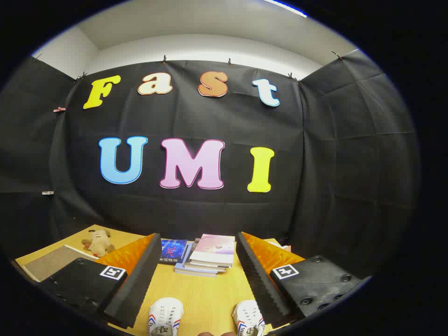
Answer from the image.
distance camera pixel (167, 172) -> 0.803 m
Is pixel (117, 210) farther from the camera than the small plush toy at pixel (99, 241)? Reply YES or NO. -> YES
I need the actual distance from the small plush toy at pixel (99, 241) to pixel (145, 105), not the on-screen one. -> 0.921 m
